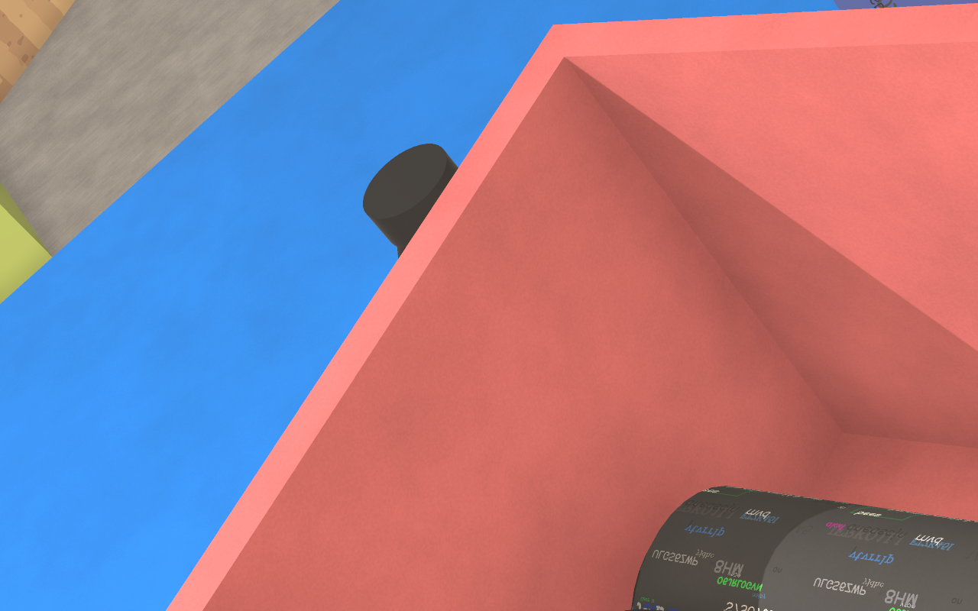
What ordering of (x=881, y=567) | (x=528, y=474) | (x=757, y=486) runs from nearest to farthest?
(x=881, y=567), (x=528, y=474), (x=757, y=486)

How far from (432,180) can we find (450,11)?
0.37 meters

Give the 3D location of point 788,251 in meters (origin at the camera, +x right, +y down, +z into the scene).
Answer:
(0.083, -0.015, 0.636)

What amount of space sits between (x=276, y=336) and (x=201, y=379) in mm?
38

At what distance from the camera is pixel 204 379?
939 millimetres

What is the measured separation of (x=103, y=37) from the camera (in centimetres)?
349.9

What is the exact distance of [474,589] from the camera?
601mm

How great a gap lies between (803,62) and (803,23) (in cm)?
1.0

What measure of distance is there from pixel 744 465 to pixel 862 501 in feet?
0.13

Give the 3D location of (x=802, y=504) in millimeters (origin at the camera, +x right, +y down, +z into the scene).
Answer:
(83, 53, 607)

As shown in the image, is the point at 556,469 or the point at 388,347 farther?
the point at 556,469

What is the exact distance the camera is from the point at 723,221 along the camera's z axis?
2.102 feet

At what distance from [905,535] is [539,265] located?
0.12 meters

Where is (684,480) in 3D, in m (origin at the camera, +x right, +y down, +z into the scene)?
(0.056, 0.050, 0.656)

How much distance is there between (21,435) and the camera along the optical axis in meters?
0.99

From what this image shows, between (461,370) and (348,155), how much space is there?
1.354 ft

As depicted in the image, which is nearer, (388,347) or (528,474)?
(388,347)

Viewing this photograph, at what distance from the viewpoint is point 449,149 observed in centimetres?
95.1

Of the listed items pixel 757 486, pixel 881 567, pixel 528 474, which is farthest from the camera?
pixel 757 486

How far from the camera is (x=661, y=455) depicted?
649 mm

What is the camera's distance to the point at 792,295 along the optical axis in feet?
2.15

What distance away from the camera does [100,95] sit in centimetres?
336.7
